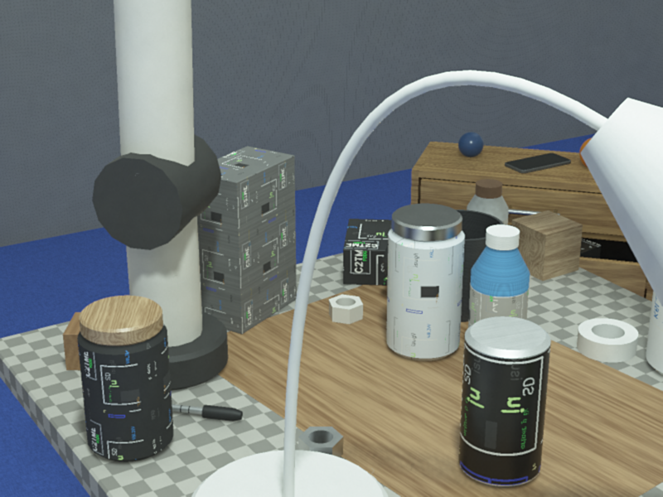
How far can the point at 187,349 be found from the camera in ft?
3.423

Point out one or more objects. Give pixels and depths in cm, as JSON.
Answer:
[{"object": "jar", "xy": [424, 282], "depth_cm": 105.7}, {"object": "plug", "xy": [211, 412], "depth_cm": 99.1}, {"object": "block", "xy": [549, 243], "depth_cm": 125.4}]

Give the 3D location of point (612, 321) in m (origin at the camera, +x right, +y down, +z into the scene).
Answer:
(0.278, 0.073, 1.130)

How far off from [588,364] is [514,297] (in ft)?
0.368

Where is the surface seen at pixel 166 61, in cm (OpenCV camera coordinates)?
(-13.8, -15.5, 94.8)

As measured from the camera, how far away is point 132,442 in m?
0.922

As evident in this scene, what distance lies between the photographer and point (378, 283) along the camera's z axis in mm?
1255

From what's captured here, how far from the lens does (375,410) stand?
1.010 metres

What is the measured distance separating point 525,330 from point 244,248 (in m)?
0.338

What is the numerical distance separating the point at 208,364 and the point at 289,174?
0.225 meters

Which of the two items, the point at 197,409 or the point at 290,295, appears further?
the point at 290,295

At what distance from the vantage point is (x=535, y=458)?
89.8cm

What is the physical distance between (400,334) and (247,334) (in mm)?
163

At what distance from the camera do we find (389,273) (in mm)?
1084

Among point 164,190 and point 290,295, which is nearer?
point 164,190

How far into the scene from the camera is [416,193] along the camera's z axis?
2.482 m

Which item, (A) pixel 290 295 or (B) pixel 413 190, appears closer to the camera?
(A) pixel 290 295

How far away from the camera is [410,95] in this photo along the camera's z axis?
686mm
